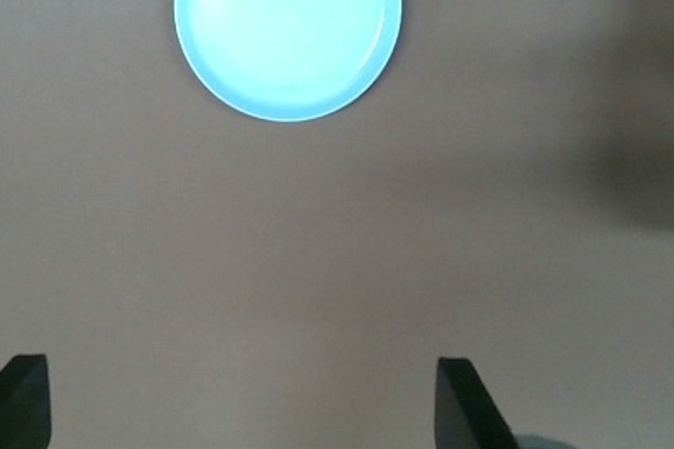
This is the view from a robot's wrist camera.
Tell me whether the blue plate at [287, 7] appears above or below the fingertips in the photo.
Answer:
above
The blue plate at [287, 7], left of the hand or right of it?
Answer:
right
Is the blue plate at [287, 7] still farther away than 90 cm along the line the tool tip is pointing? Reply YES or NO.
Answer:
NO
